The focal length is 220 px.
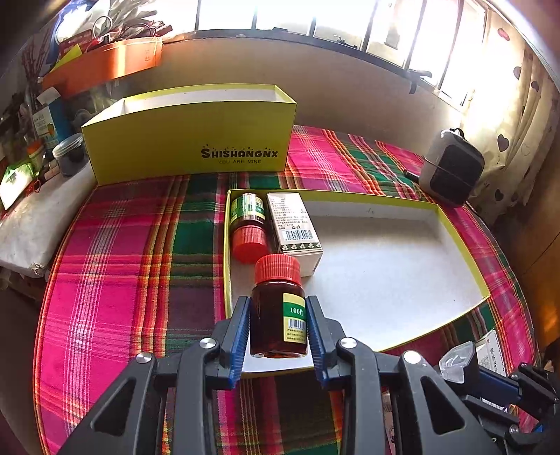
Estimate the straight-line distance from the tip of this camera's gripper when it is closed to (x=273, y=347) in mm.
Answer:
40

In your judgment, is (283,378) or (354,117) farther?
(354,117)

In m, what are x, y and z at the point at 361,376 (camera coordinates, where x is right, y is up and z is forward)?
(0.028, -0.044, 0.059)

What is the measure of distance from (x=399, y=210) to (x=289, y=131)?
0.543ft

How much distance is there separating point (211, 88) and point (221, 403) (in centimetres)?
40.0

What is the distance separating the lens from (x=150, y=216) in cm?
19.6

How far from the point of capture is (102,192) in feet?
0.68

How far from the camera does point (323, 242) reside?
20.3cm

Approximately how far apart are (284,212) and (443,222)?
22.8cm

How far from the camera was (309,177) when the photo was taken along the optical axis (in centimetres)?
27.4

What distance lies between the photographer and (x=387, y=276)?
189 mm

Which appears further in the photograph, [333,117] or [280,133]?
[333,117]

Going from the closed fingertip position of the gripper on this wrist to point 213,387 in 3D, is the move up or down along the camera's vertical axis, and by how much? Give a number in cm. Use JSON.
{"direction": "down", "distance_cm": 1.8}

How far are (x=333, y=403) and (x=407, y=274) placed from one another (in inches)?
5.76

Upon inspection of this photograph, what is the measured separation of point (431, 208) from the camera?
239mm

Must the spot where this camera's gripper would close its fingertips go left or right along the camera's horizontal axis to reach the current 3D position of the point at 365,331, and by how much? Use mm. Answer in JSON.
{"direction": "right", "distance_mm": 70}

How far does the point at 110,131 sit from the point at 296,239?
0.25 metres

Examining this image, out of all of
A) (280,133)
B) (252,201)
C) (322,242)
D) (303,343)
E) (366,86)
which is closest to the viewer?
(303,343)

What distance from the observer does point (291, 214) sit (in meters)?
0.17

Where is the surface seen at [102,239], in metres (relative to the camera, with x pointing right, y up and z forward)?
(-0.181, 0.007, 0.168)

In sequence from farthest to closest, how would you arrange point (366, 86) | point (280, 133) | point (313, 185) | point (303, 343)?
point (366, 86)
point (313, 185)
point (280, 133)
point (303, 343)

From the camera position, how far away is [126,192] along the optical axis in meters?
0.21

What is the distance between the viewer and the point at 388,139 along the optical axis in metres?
0.52

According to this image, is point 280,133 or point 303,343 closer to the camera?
point 303,343

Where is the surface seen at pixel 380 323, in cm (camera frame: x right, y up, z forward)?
(8.6, -6.5, 15.8)

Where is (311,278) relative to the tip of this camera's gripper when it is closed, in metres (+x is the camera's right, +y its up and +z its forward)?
(0.028, 0.008, 0.046)

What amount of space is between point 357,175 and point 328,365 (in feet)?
0.97
